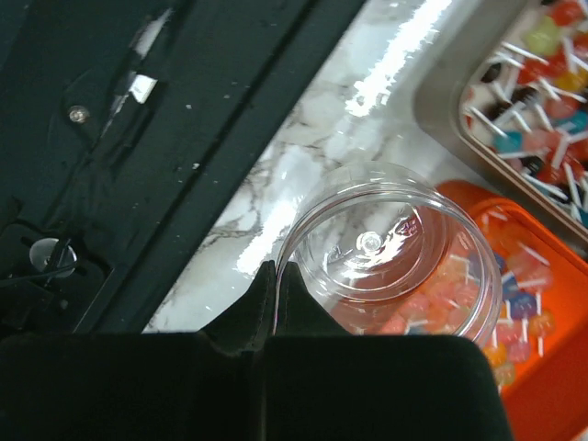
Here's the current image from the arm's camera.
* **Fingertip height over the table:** 0.104 metres
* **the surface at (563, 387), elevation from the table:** 0.035 metres
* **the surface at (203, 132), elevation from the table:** 0.000 metres
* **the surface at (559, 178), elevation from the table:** 0.015 metres
